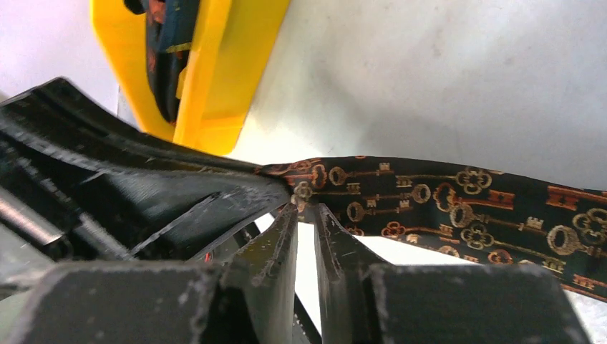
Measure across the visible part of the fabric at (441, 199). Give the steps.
Actual size: about 4.1 cm
Edge pixels: (429, 248), (451, 164)
Size in the image = sqrt((451 - 429)^2 + (248 - 164)^2) = 87 px
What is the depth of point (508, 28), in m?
0.12
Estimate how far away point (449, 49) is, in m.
0.14
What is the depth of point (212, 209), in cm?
15.6
